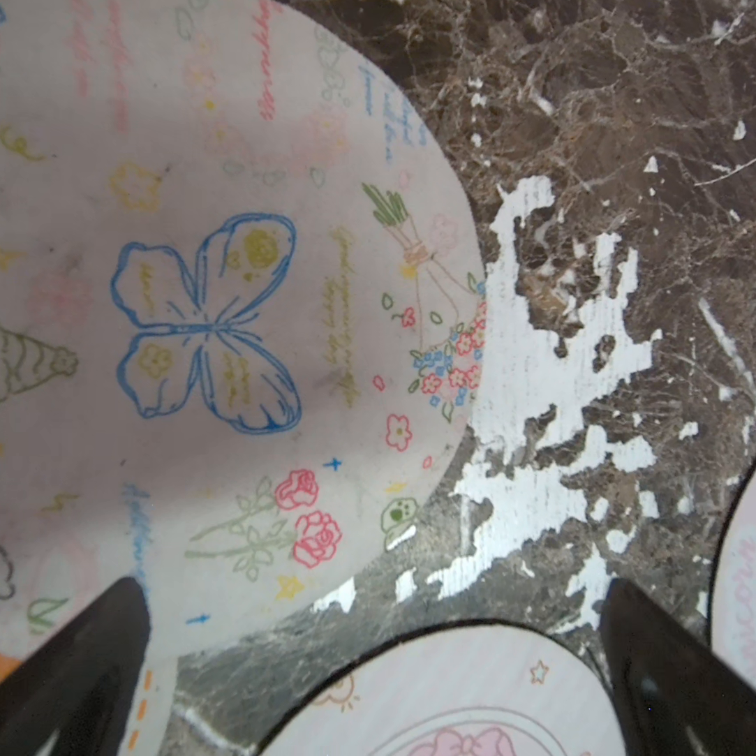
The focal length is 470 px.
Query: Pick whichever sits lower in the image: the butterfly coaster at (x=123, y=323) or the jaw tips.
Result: The jaw tips.
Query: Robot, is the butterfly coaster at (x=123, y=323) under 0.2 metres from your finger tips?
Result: Yes.
